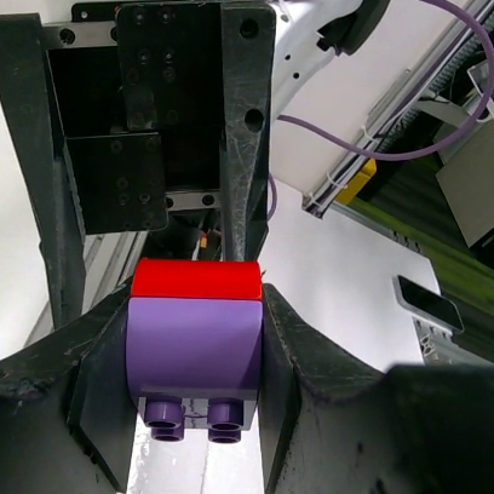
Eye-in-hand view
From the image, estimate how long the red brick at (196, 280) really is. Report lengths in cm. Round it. 3
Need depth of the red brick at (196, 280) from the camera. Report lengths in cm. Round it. 12
